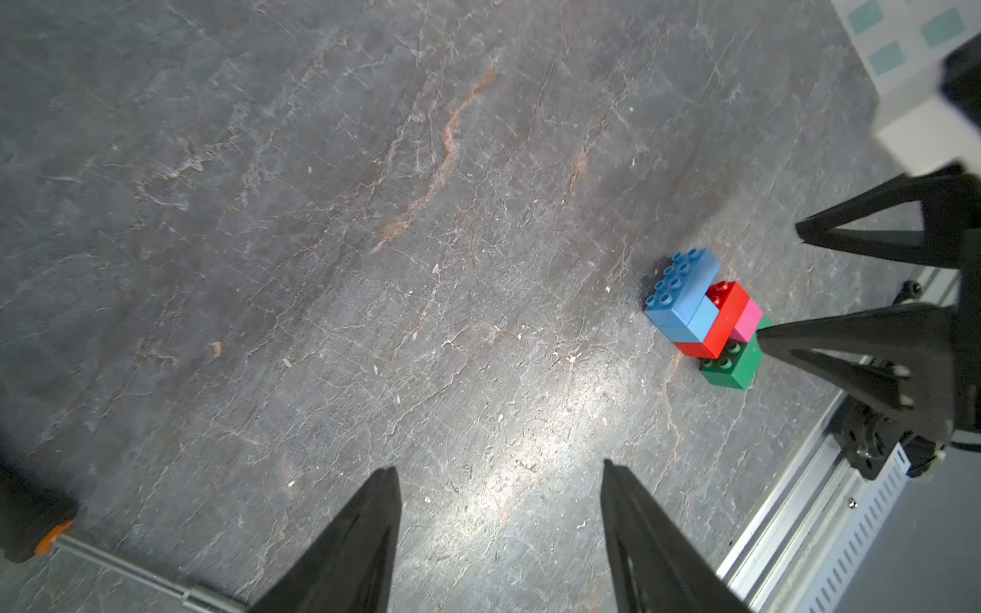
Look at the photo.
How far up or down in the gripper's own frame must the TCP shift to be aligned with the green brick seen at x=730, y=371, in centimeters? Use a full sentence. For the arm to point straight at the green brick seen at x=730, y=371, its up/down shift in the end effector's frame is 9.0 centimetres down.
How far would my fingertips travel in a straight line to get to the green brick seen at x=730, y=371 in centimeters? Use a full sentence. The gap from the gripper tips to the green brick seen at x=730, y=371 is around 27.0 centimetres.
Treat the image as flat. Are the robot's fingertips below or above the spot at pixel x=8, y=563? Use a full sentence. The robot's fingertips appear above the spot at pixel x=8, y=563 in the image.
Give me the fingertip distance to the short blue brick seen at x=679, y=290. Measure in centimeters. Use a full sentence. From the end effector fingertips to the short blue brick seen at x=679, y=290 it is 24.0 centimetres.
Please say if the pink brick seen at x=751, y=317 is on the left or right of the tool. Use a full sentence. The side of the gripper that the pink brick seen at x=751, y=317 is on is the right.
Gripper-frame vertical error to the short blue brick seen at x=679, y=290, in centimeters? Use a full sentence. The TCP, moving up or down in the end effector's frame to center on the short blue brick seen at x=679, y=290, needs to go 3.0 centimetres down.
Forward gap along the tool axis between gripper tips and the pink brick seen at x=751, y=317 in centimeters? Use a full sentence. To be level with the pink brick seen at x=751, y=317, the gripper must still advance 19.2 centimetres.
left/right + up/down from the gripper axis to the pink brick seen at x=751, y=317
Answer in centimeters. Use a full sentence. The in-plane displacement from the gripper axis to the pink brick seen at x=751, y=317 amounts to 21.8 centimetres right and 5.7 centimetres down.
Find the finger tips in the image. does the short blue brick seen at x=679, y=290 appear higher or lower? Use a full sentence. The short blue brick seen at x=679, y=290 is higher in the image.
